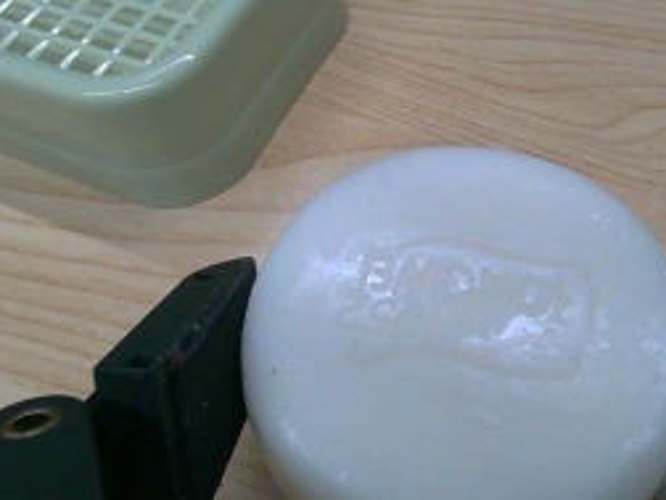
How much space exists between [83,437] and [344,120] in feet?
0.337

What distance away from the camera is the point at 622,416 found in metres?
0.064

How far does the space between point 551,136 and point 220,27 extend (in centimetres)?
7.8

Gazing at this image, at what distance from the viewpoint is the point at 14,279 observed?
13.7 centimetres

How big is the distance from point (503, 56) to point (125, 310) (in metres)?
0.112

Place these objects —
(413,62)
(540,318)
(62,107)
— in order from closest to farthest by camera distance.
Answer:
(540,318)
(62,107)
(413,62)

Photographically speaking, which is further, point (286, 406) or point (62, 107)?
point (62, 107)

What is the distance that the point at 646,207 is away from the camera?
4.73 inches

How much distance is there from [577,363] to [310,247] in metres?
0.038

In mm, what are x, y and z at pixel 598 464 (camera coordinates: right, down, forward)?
(31, 25, 62)

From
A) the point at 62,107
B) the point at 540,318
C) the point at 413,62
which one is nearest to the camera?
the point at 540,318

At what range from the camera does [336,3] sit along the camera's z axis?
15.5 cm

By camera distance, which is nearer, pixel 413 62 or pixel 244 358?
pixel 244 358

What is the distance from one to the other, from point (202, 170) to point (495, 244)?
0.261ft

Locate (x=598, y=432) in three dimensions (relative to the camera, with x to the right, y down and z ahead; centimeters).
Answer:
(3.1, 2.2, 6.3)

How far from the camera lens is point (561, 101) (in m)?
0.139

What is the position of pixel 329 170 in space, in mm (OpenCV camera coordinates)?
(0, -19, 139)

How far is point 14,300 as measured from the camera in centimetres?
13.4

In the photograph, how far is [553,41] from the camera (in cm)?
15.0

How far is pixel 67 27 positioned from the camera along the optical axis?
0.518 feet

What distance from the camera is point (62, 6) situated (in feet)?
0.541

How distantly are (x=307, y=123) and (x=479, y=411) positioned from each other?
9.9 centimetres

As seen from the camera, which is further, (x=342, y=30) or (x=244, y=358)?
(x=342, y=30)
